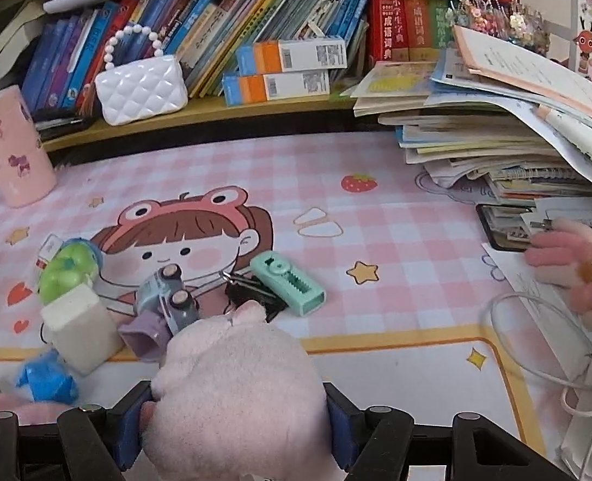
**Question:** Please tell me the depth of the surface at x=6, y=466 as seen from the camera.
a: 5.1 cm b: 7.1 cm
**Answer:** a: 5.1 cm

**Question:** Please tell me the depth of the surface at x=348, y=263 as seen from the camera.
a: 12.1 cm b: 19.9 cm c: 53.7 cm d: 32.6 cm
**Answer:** d: 32.6 cm

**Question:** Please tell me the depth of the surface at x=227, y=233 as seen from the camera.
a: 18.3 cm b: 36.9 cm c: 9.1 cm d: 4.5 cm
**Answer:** b: 36.9 cm

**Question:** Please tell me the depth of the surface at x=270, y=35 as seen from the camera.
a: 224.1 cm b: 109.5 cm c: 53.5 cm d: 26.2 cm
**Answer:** c: 53.5 cm

